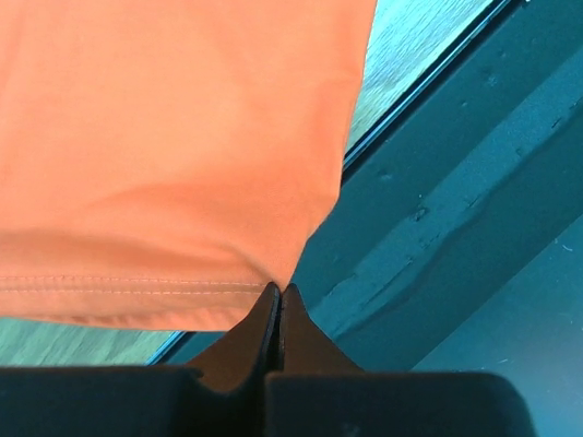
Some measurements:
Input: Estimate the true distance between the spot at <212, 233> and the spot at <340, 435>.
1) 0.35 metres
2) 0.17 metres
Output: 2
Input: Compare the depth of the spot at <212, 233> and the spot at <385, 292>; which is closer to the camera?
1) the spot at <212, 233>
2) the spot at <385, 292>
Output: 1
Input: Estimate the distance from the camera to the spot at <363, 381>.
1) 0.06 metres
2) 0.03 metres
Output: 2
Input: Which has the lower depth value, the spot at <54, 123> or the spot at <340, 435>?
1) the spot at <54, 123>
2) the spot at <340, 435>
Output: 2
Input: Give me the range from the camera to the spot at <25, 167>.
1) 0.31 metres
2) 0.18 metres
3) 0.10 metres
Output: 2
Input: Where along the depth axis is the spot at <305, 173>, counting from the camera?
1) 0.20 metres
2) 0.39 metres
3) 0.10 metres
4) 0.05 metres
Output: 1
